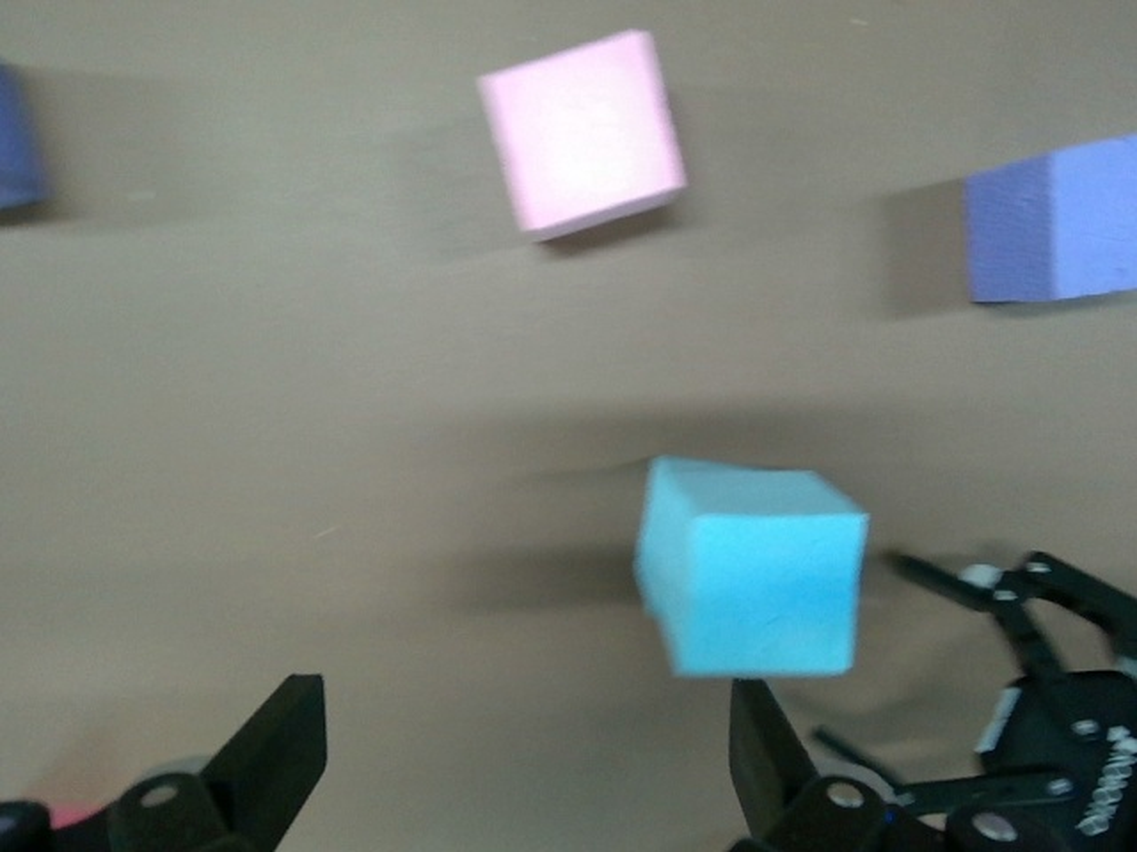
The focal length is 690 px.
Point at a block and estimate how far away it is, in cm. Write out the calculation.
Pixel: (578, 116)
Edge pixels: (502, 159), (668, 112)
Size in the image = sqrt((668 - 502)^2 + (159 - 112)^2) = 173 px
True size: about 6.5 cm
Distance = focal length * true size / size in the image = 690 * 6.5 / 173 = 25.9 cm
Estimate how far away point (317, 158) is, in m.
0.316
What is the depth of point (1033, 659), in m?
0.261
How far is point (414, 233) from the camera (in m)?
0.323
